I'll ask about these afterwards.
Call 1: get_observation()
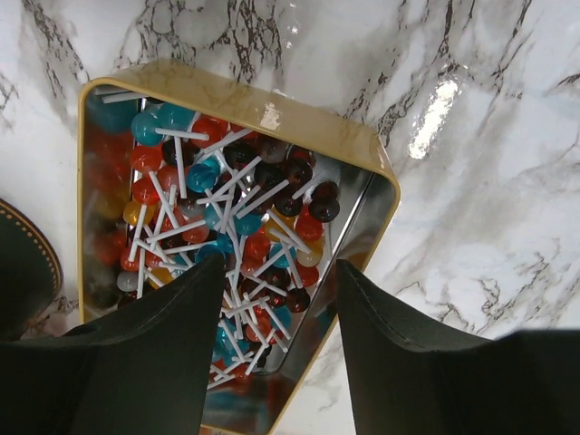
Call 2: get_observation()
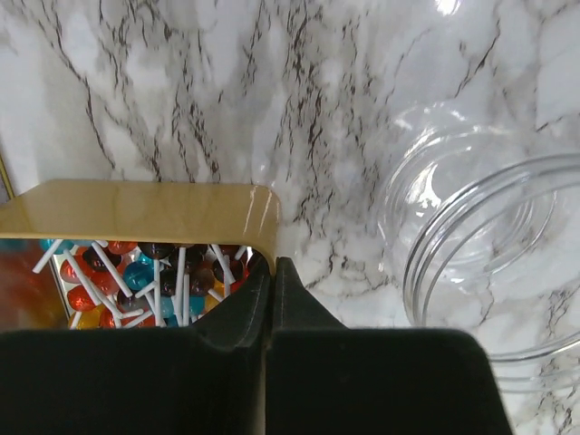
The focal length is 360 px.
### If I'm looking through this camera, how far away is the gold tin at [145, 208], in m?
0.138

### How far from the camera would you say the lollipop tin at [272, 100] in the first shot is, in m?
0.150

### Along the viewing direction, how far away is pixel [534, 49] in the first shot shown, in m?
0.142

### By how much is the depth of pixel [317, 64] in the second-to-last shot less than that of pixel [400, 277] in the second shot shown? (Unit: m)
0.029

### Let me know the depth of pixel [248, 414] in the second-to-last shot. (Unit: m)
0.235

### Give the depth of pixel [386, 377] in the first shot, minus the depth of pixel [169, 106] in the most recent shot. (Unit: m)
-0.077

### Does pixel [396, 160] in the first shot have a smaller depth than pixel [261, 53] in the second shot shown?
No

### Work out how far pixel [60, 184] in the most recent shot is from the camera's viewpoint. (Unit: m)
0.156

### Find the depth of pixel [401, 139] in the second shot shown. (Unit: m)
0.149

